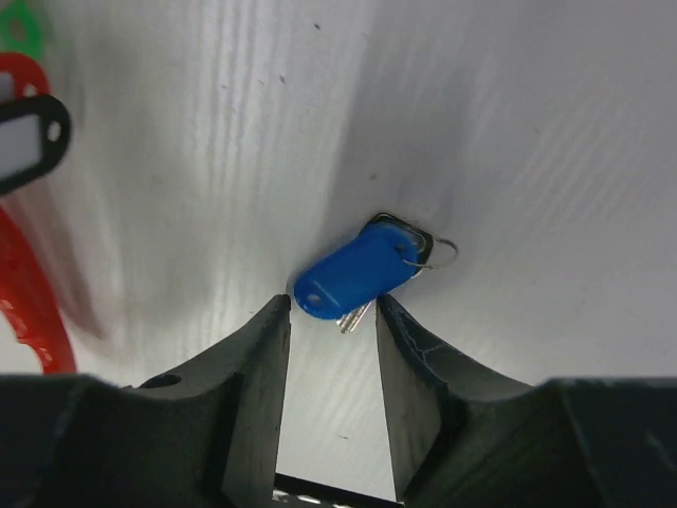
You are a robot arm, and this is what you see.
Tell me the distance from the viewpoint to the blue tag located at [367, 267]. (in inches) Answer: 5.2 inches
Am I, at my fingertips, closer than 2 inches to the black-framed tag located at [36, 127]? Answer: Nope
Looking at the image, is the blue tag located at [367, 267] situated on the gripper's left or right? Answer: Right
